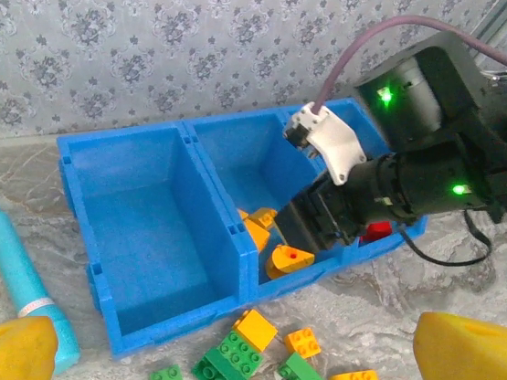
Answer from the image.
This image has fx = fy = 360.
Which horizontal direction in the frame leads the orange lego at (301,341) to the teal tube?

left

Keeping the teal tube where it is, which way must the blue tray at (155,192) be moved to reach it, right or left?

left

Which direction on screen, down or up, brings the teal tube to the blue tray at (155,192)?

up

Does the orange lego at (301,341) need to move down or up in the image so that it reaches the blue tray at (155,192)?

up

